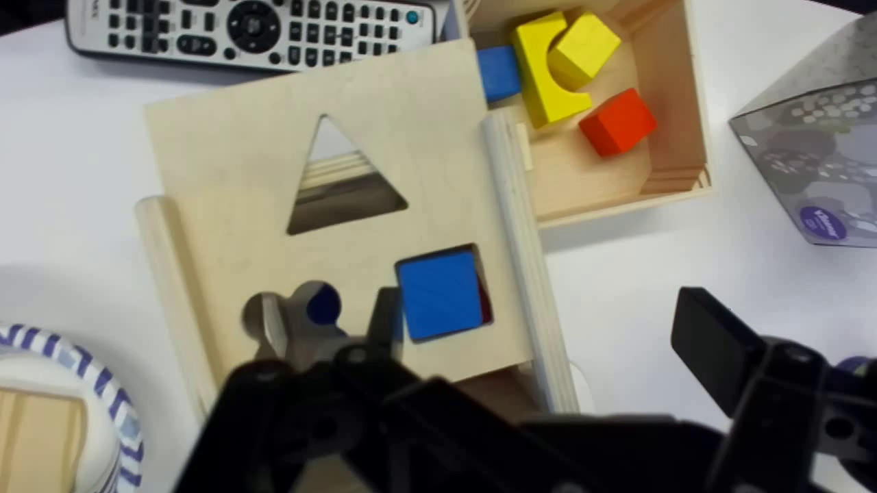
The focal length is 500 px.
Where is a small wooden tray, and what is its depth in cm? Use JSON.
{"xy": [675, 82], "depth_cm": 29.6}
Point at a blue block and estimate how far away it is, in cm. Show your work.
Pixel: (441, 294)
Edges: (434, 257), (448, 332)
Apparent size = √((448 - 434)² + (332 - 257)²) = 76 px
Physical size ≈ 3.0 cm
Depth = focal length × physical size / apparent size = 500 × 3.0 / 76 = 19.7 cm
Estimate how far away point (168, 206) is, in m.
0.18
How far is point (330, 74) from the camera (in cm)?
19.4
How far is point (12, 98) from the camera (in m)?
0.29
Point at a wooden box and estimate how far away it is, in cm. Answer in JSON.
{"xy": [225, 147], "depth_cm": 18.8}
